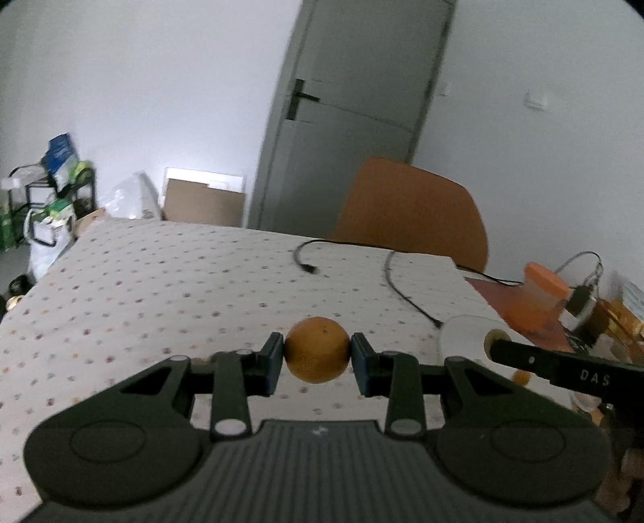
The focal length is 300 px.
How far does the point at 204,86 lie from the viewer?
4.149 ft

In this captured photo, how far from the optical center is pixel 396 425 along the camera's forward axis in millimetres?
61

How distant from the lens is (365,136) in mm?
1573

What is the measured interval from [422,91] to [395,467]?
74.76 inches

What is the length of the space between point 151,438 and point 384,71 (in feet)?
5.932

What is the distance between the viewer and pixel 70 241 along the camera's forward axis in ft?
3.713

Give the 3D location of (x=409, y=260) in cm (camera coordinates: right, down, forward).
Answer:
(16.8, -1.8, 55.4)

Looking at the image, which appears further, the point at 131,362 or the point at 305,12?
the point at 305,12

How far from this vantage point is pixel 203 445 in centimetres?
5.2

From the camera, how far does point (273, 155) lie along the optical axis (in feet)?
5.015

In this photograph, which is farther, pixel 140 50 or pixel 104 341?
pixel 140 50

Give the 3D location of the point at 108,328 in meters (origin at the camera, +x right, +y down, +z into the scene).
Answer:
(-0.204, 0.057, 0.234)

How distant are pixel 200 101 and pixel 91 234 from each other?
4.224 feet

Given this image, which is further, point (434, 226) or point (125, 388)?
point (434, 226)

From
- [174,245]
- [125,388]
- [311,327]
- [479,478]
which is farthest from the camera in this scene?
[174,245]

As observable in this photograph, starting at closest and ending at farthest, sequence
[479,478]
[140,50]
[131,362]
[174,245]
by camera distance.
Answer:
[479,478] < [131,362] < [174,245] < [140,50]

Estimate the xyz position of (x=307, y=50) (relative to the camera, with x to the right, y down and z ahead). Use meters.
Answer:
(-0.066, -1.143, 1.259)

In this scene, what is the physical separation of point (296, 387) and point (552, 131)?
1.167 meters

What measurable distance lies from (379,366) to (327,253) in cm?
38.9

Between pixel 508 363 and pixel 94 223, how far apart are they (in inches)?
22.20

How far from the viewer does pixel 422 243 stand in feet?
2.626

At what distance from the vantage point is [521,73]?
33.28 inches

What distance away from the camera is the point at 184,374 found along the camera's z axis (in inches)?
3.27
